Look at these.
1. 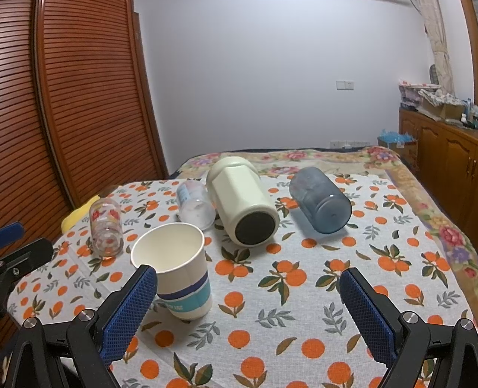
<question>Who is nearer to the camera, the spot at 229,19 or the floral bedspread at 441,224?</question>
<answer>The floral bedspread at 441,224</answer>
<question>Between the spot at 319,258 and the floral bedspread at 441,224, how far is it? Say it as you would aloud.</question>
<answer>Twenty-eight inches</answer>
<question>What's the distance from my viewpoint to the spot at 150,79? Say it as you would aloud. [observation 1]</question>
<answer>Eighty-three inches</answer>
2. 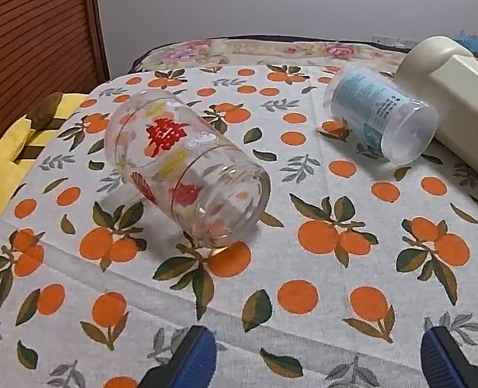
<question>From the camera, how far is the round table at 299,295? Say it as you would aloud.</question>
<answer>Seven inches</answer>
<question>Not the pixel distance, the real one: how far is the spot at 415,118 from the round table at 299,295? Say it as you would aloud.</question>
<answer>Six inches</answer>
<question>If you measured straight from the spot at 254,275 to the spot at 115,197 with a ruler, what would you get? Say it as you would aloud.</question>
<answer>Five inches</answer>
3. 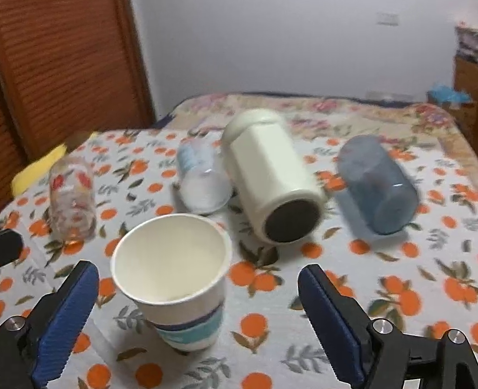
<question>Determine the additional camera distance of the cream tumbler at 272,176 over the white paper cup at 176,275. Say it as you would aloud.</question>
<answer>Two inches</answer>
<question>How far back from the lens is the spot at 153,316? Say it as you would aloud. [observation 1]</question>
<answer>Eight inches</answer>
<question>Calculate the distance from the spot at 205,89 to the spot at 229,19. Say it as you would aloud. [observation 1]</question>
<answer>Thirty inches</answer>
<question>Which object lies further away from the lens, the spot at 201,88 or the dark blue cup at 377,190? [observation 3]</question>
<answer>The spot at 201,88</answer>
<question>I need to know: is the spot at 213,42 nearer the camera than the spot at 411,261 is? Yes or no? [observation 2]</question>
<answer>No</answer>
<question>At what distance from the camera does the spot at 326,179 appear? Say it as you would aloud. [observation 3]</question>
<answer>Fourteen inches</answer>
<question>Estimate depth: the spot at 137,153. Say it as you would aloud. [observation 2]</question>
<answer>Eight inches</answer>
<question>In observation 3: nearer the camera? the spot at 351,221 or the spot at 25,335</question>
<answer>The spot at 25,335</answer>
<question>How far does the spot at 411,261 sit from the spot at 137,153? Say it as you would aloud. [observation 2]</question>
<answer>Seven inches</answer>
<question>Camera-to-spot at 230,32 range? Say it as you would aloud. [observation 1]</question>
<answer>Sixty-nine inches</answer>
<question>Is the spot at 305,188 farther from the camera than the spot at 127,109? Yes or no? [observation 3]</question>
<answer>No</answer>
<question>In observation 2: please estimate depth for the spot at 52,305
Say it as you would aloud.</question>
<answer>Seven inches</answer>
